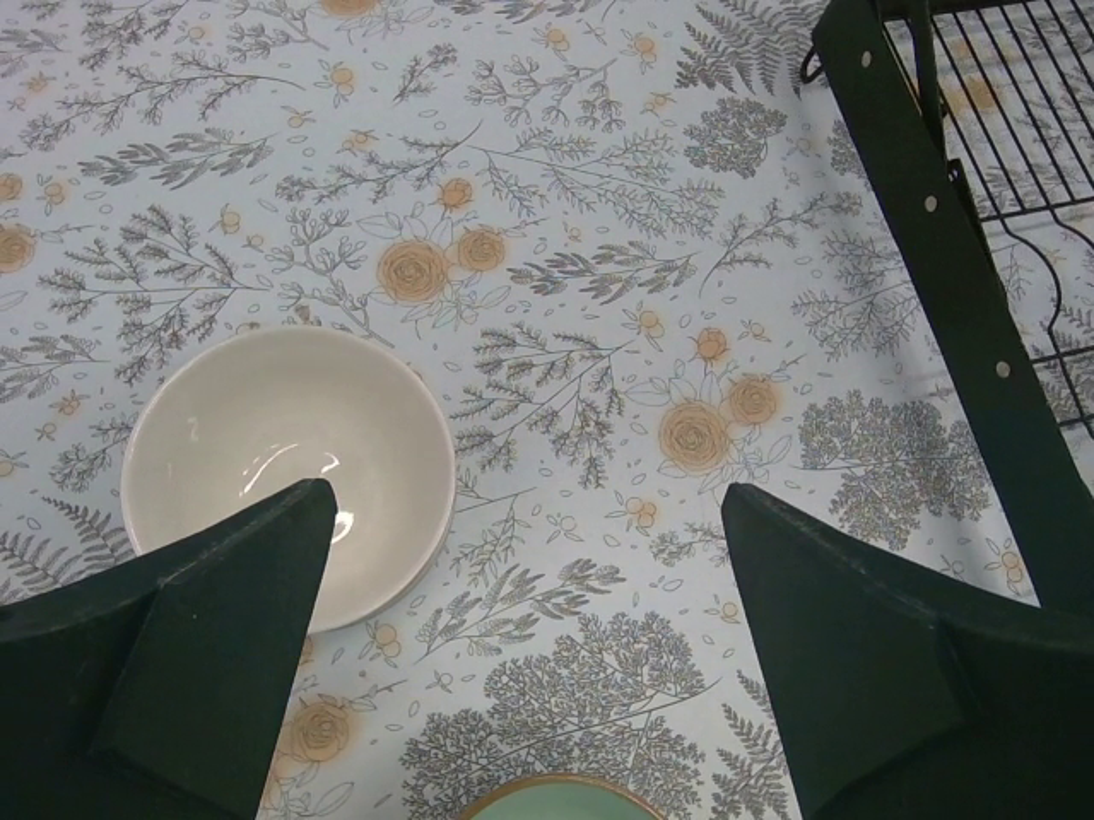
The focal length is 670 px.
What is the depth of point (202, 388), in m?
0.253
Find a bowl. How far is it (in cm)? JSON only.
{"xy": [276, 409], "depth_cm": 27.6}
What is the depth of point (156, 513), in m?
0.240
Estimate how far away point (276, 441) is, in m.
0.281
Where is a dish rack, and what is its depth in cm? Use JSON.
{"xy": [963, 94], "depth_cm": 44.5}
